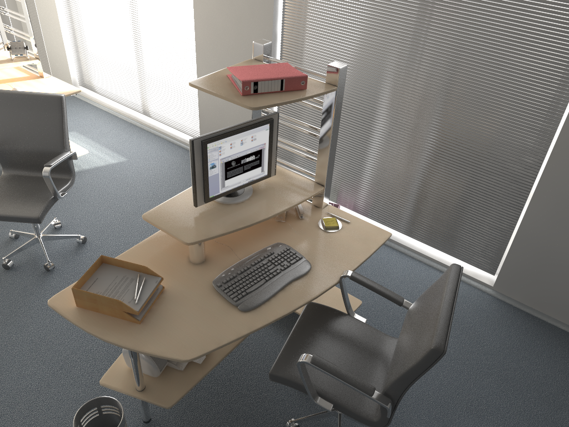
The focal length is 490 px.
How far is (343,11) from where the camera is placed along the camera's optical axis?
10.6ft

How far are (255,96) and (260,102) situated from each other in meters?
0.06

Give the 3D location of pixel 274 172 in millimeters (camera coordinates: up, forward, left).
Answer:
(225, 2713, 57)

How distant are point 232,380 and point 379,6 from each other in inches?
94.5

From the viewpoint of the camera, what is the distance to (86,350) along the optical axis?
285 centimetres

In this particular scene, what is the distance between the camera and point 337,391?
6.99 ft

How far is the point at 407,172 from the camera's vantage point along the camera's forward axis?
3480 mm

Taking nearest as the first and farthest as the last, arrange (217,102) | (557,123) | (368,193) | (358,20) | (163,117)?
(557,123) → (358,20) → (368,193) → (217,102) → (163,117)

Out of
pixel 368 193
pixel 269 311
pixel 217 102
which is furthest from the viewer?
pixel 217 102

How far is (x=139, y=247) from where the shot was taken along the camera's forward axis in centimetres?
249

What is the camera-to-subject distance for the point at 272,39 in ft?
11.8

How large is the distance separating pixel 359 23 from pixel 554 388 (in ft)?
8.18

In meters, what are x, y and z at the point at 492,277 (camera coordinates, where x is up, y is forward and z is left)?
(-0.45, 3.47, -1.47)

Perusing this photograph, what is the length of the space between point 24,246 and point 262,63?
2.11 meters

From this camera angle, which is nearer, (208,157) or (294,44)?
(208,157)

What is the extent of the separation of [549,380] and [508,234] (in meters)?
0.91

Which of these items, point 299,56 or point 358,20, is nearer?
point 358,20

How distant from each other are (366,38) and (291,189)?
4.04ft

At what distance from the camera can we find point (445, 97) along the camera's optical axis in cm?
306

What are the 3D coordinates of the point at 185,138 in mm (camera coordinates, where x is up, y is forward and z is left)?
(738, 4832, 973)

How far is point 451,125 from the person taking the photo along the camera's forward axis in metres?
3.12

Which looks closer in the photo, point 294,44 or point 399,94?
point 399,94

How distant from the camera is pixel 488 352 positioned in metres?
3.00
